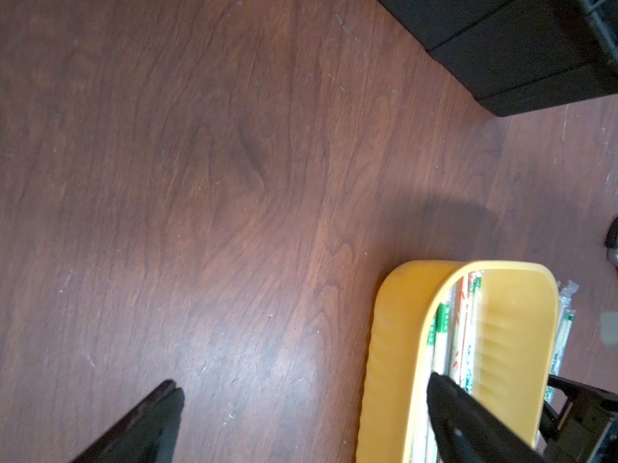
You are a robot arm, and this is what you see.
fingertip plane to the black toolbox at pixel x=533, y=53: 148 mm
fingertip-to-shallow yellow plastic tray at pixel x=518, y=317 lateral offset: right 201 mm
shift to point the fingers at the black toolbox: right 153 mm and up 112 mm
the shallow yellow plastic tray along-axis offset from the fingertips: 126 mm
